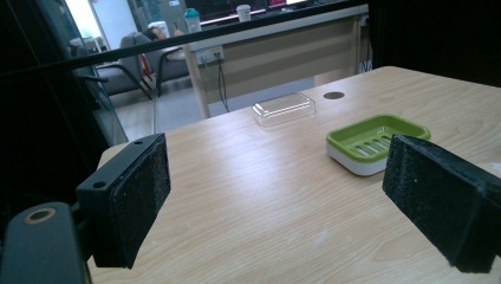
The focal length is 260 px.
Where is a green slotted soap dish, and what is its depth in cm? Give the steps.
Position in the image: (359, 141)
Endpoints: (335, 158), (424, 127)
Apparent size = √((424 - 335)² + (158 - 127)²) = 94 px
Actual size ≈ 13.6 cm
Distance from the camera = focal length × actual size / apparent size = 260 × 13.6 / 94 = 37.6 cm
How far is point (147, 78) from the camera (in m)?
3.47
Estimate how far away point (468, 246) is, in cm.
6.6
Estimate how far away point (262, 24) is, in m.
1.21
